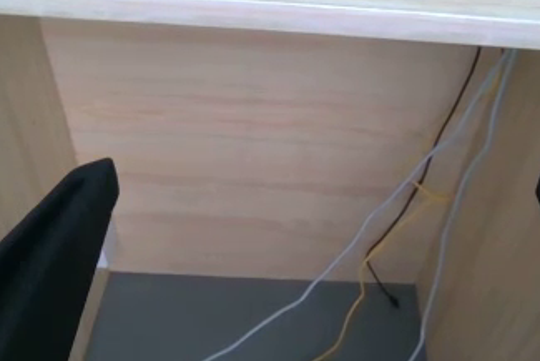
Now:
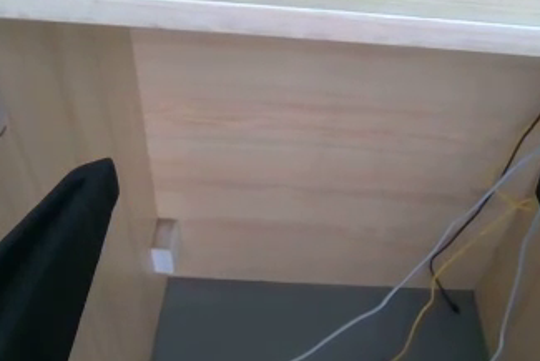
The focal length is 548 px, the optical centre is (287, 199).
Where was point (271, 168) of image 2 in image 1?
[196, 161]
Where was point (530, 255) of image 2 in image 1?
[455, 247]
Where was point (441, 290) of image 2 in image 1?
[377, 283]
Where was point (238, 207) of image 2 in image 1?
[168, 200]
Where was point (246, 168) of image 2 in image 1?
[171, 162]
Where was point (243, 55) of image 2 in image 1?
[152, 48]
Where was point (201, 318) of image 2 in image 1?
[137, 311]
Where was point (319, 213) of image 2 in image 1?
[250, 207]
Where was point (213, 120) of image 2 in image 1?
[132, 113]
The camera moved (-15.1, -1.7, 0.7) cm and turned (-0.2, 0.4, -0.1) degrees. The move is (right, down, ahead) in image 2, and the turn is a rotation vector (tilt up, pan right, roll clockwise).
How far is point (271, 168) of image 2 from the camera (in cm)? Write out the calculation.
In image 1: (196, 161)
Lens distortion: small
With the camera's turn undone = (196, 161) rotated by (0.2, -0.4, 0.1) degrees = (192, 159)
Parallax in x = 192 - 271 = -79 px
Pixels from centre = 192 - 287 = -95 px
Depth = (focal length * move right - pixels from centre * move ahead) / parallax = (548 * (-15.1) - (-95) * 0.7) / (-79) = (-8274.8 - (-66.5)) / (-79) = -8208.3 / (-79) = 103.9 cm
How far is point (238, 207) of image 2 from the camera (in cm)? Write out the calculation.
In image 1: (168, 200)
Lens distortion: small
With the camera's turn undone = (168, 200) rotated by (0.2, -0.4, 0.1) degrees = (164, 198)
Parallax in x = 164 - 238 = -74 px
Pixels from centre = 164 - 287 = -123 px
Depth = (focal length * move right - pixels from centre * move ahead) / parallax = (548 * (-15.1) - (-123) * 0.7) / (-74) = (-8274.8 - (-86.1)) / (-74) = -8188.7 / (-74) = 110.7 cm
